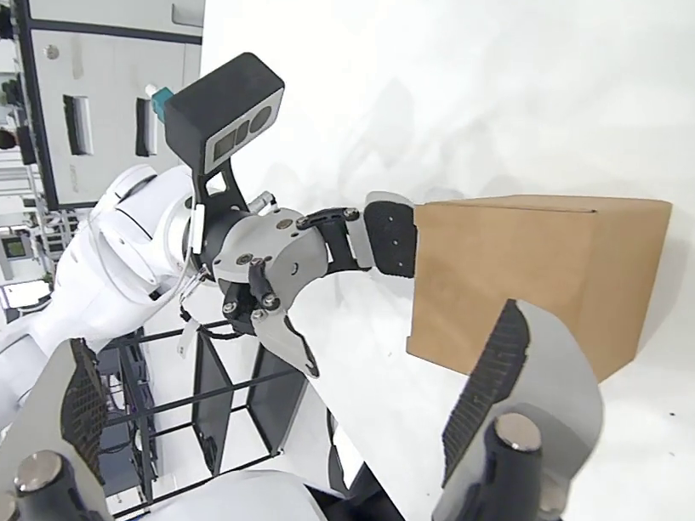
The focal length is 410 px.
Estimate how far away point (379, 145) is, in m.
0.325
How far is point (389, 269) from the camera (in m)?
0.276
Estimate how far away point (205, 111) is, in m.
0.198
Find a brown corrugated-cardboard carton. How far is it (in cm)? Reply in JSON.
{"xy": [579, 257], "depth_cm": 14.3}
